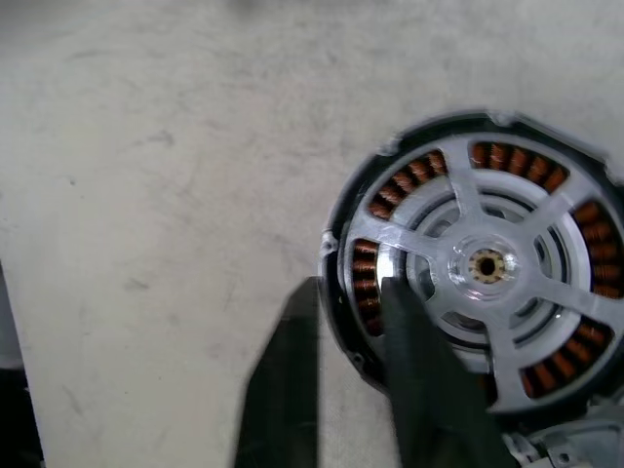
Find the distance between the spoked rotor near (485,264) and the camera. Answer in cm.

9.7cm

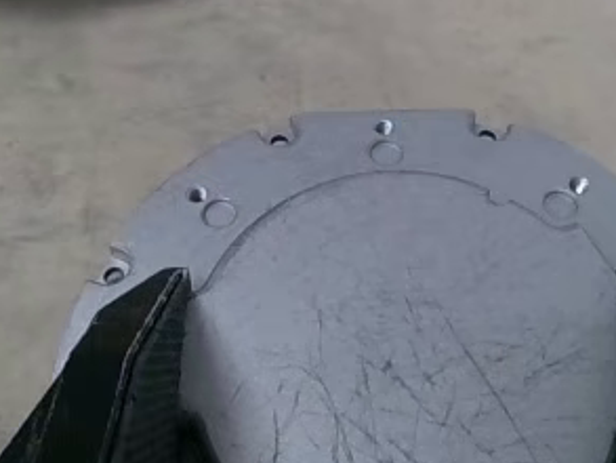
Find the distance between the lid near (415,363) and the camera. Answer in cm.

10.2cm

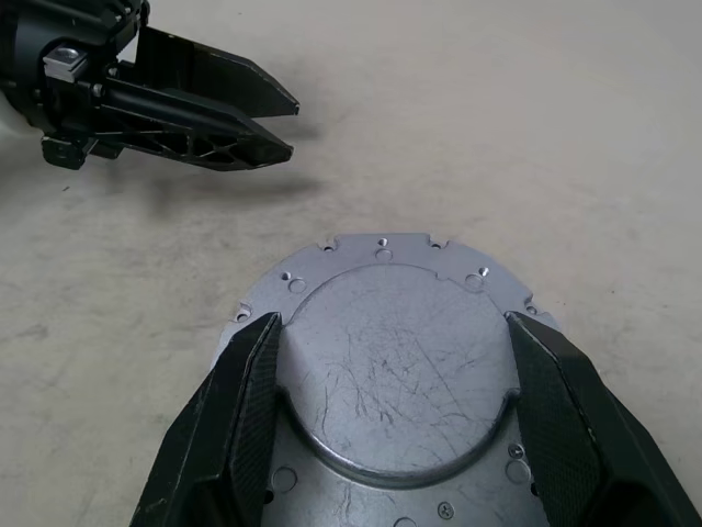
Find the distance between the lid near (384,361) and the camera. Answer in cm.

10.1cm

